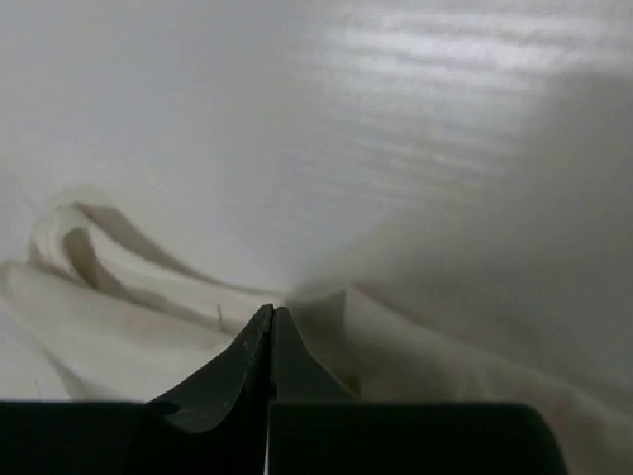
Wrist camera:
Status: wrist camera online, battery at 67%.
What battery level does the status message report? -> The status message reports a battery level of 67%.
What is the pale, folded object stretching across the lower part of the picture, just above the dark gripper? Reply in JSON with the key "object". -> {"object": "cloth"}
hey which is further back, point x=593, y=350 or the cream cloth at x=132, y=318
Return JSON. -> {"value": "cream cloth at x=132, y=318"}
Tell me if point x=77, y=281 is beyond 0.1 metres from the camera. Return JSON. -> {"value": true}
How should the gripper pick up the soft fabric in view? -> Pinch a raised fold gently and lift it slowly so the fabric doesn't slip or snag.
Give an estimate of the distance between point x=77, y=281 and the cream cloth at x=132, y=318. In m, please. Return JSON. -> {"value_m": 0.037}
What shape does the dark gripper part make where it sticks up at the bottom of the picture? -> A pointed, triangular peak
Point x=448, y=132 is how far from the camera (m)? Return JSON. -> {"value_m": 0.101}
